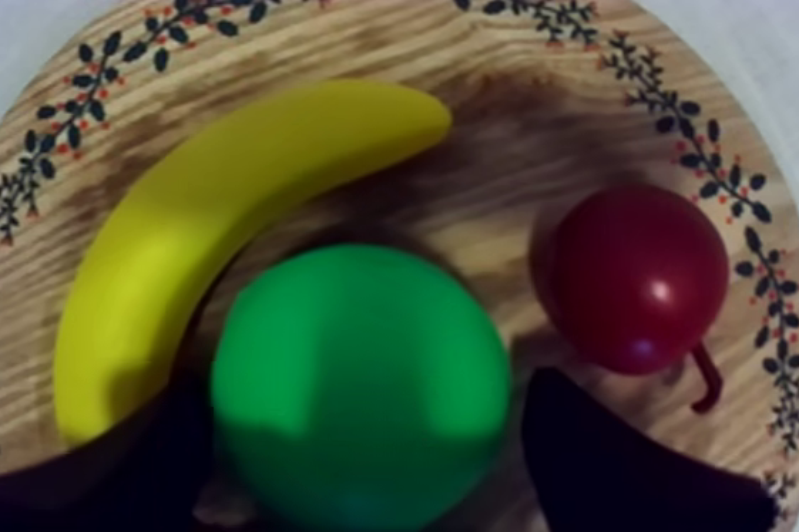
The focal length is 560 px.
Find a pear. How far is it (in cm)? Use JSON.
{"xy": [359, 359], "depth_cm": 10.1}
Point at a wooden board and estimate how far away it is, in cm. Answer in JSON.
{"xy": [493, 155], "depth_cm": 15.1}
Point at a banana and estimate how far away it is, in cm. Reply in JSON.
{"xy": [208, 225], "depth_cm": 12.1}
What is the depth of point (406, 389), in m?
0.101
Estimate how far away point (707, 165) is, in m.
0.148
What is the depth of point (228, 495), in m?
0.146
